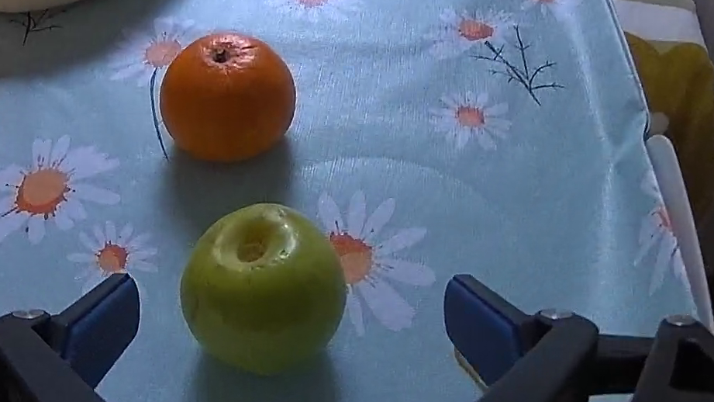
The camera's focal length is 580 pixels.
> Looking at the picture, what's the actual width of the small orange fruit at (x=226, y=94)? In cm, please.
Close to 5.7cm.
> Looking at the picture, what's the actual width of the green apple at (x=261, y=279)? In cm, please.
Close to 5.0cm.
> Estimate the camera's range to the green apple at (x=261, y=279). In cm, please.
Roughly 15.9cm.
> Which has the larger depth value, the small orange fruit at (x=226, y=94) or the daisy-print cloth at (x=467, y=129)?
The more distant is the daisy-print cloth.
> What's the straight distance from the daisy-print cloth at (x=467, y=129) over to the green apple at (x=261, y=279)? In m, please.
Around 0.145m.
